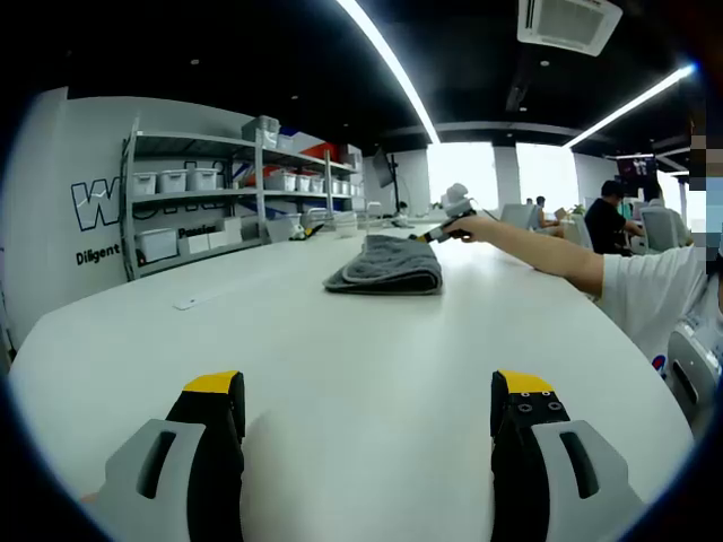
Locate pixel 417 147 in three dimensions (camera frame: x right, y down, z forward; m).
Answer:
(1.398, -3.342, 5.800)

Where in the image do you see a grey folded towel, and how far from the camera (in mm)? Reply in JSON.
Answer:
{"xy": [386, 267], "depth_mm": 370}

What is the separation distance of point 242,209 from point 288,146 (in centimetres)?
107.2

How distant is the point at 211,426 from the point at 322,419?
2.84 inches

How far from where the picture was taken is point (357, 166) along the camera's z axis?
16.343 feet

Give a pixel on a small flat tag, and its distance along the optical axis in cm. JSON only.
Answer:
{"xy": [184, 303], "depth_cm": 32.7}

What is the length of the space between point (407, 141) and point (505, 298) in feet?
21.757

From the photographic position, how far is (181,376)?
143mm

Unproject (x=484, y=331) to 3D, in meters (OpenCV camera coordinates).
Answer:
(0.113, 0.058, 0.203)

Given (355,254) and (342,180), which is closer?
(355,254)

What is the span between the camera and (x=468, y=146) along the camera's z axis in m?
5.303

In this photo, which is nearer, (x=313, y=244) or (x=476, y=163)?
(x=313, y=244)

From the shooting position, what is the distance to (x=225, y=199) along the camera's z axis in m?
2.501

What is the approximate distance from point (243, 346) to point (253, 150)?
9.573ft

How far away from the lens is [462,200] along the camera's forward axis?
0.510 meters

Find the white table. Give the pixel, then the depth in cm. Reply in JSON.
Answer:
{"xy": [339, 361], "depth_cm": 17.9}

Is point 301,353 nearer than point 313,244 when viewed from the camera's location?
Yes

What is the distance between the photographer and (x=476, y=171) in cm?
536.3

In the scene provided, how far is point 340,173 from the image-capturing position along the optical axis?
15.409 ft

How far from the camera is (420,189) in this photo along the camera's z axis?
6149 millimetres
